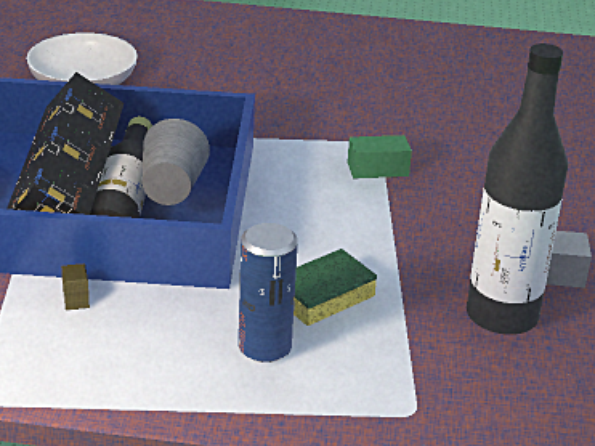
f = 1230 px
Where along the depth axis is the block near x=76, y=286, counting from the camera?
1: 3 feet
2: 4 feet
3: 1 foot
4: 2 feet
2: 4 feet
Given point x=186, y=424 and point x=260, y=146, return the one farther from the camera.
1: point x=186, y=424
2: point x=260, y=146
2: point x=260, y=146
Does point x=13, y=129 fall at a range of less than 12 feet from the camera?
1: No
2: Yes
2: Yes
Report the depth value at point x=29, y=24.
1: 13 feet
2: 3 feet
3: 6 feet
3: 6 feet
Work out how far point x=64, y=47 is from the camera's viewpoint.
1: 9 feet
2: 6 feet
2: 6 feet
